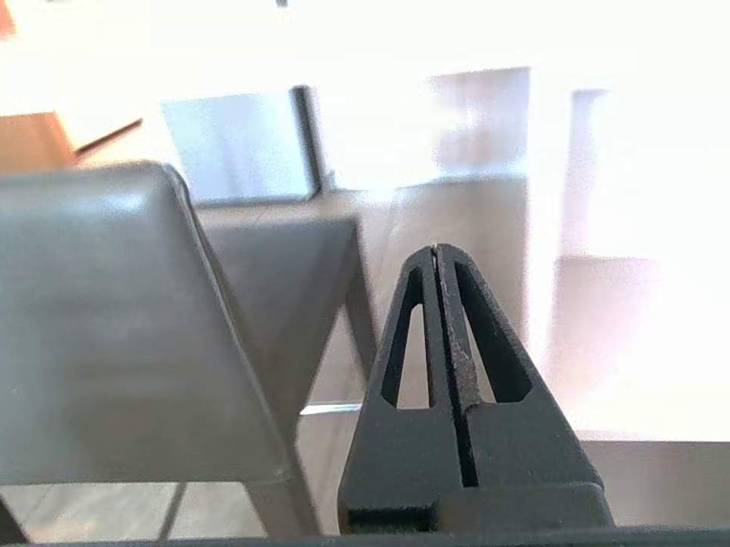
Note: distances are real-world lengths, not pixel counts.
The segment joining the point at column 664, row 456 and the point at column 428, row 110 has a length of 1.67 m.
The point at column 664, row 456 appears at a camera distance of 0.77 m.
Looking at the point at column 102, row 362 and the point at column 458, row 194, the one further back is the point at column 458, row 194.
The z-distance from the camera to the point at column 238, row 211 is 2.19 m.
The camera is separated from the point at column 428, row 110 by 2.09 m.
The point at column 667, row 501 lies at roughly 0.72 m from the camera.
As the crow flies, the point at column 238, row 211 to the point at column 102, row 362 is 1.92 m.
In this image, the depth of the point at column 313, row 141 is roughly 2.21 m.
